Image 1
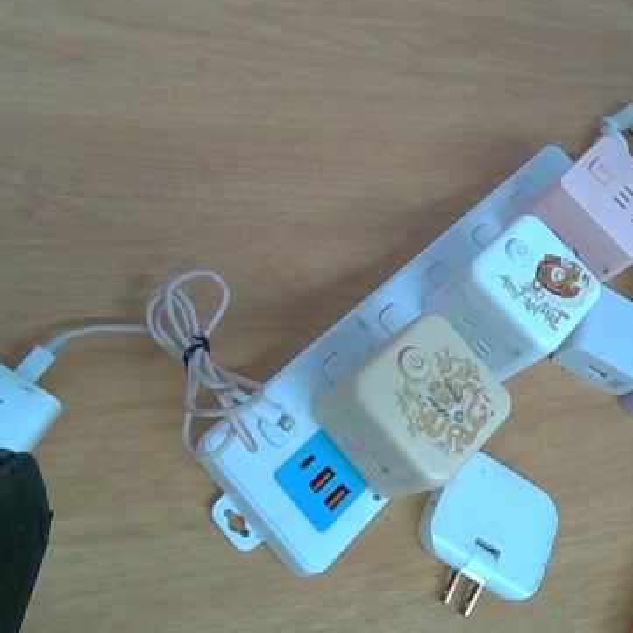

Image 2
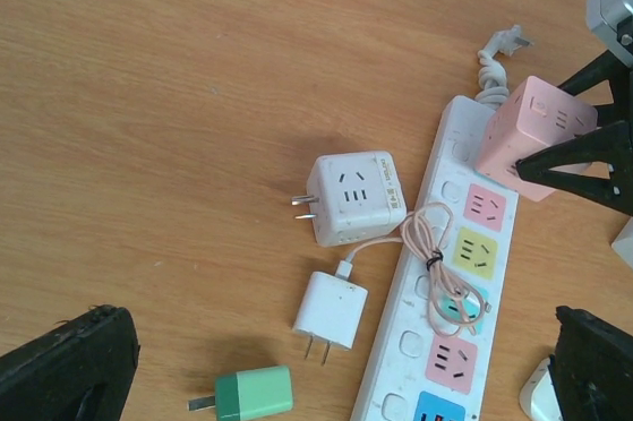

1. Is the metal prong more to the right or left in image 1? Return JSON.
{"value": "right"}
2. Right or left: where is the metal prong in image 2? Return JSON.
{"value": "left"}
